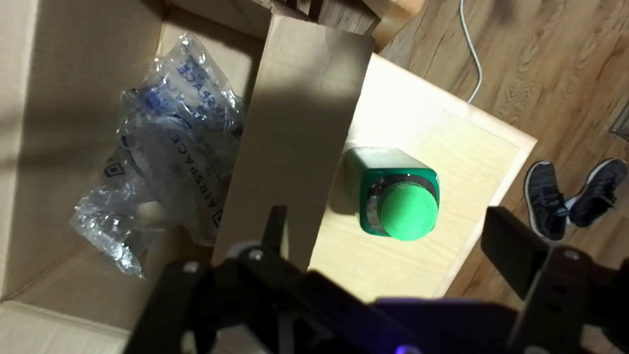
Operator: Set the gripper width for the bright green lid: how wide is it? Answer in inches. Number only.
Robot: 2.3
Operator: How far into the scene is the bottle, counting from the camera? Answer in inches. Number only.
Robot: 14.4
